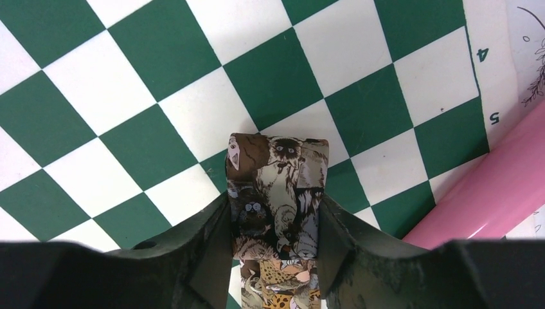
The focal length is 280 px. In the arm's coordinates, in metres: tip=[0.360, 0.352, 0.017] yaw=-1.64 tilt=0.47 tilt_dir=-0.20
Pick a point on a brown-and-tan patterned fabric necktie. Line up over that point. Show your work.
Brown-and-tan patterned fabric necktie: pixel (275, 164)
Going straight down, the gripper lands at: (273, 191)
Error right in the picture ≈ 0.000 m
Error up in the picture ≈ 0.024 m
Picture right, in the arm's axes = (cos(yaw), sin(yaw)) = (cos(-1.64), sin(-1.64)) = (-0.069, -0.998)
Picture up, in the arm's axes = (-sin(yaw), cos(yaw)) = (0.998, -0.069)
Move = error right × picture right + error up × picture up = 0.000 × (-0.069, -0.998) + 0.024 × (0.998, -0.069) = (0.024, -0.002) m
New position = tip + move = (0.360, 0.352) + (0.024, -0.002) = (0.384, 0.350) m
Distance to move = √(0.024² + (-0.002)²) = 0.024 m
Lined up to begin with (within 0.02 m)? 0.024 ≥ 0.02, so no
